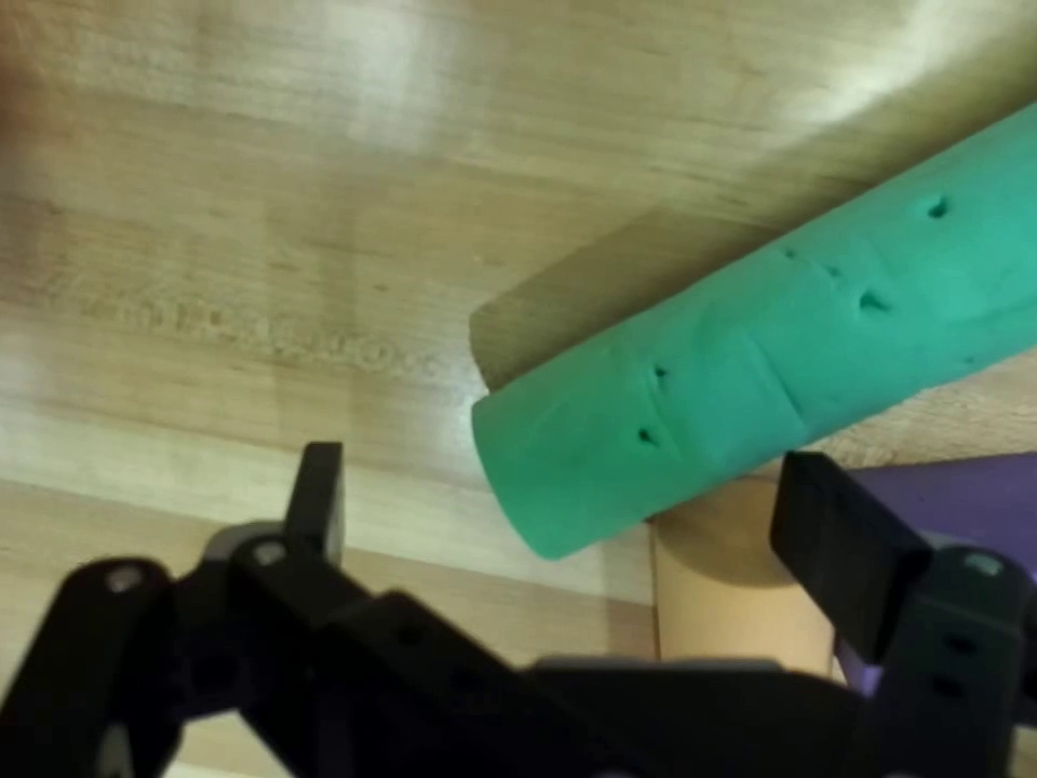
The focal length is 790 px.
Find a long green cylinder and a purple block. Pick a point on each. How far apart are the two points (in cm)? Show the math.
Long green cylinder: at (936, 277), depth ≈ 12.8 cm
Purple block: at (1017, 504), depth ≈ 16.2 cm
Offset across the image ≈ 5.7 cm
Depth offset = 16.2 − 12.8 = 3.4 cm
Distance = √(offset across the image² + depth offset²) = √(5.7² + 3.4²) = 6.6 cm
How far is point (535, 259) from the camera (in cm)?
16.8
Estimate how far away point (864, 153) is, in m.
0.15
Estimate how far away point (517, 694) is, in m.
0.08
